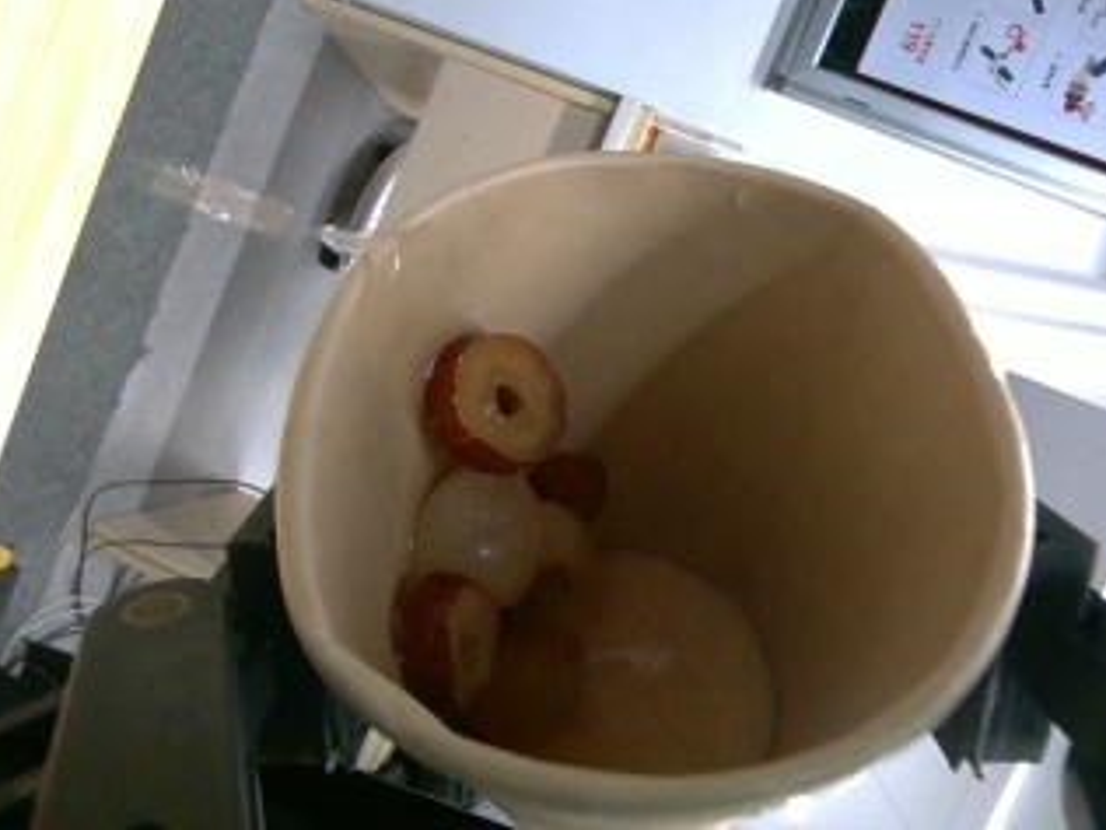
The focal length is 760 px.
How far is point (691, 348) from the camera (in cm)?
12.1
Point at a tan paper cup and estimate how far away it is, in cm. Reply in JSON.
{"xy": [792, 418], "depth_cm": 11.1}
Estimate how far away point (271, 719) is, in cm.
7.6
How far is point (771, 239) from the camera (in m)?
0.10
